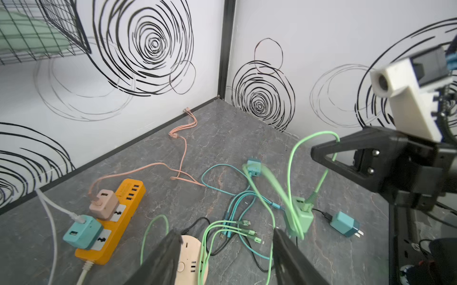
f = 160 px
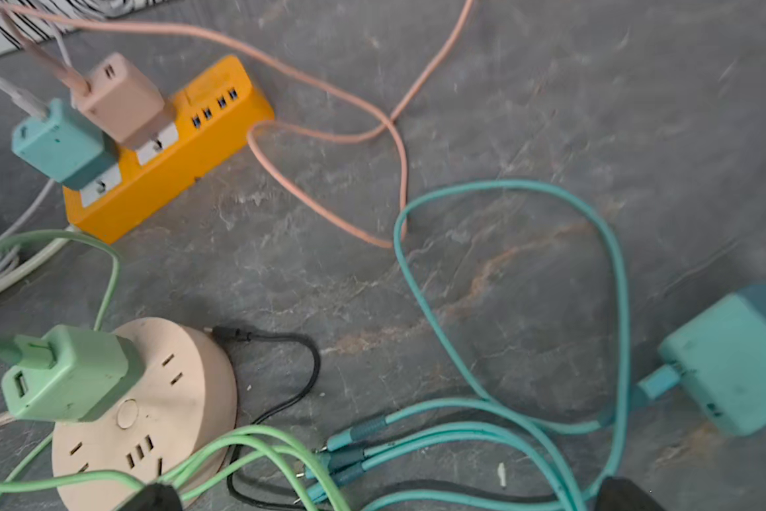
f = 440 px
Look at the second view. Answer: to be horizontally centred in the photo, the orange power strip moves right.
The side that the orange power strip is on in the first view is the left.
